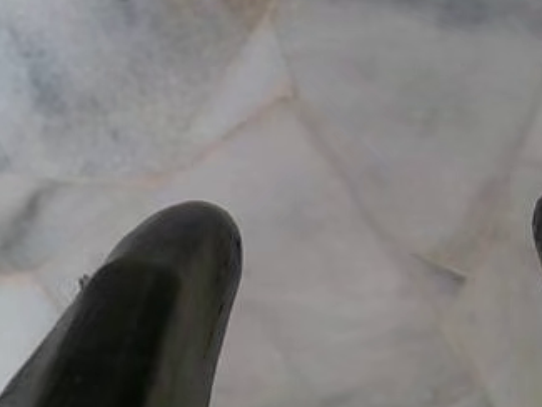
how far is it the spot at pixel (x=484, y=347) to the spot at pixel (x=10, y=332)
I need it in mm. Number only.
508

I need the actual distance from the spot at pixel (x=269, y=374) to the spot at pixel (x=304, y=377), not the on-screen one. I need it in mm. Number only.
38

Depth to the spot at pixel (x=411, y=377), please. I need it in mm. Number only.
739

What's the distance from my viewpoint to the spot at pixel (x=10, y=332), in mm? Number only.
682

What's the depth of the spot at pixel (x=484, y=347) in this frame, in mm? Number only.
752

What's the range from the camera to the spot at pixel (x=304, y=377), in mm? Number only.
721

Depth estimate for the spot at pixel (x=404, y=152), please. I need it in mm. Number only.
740

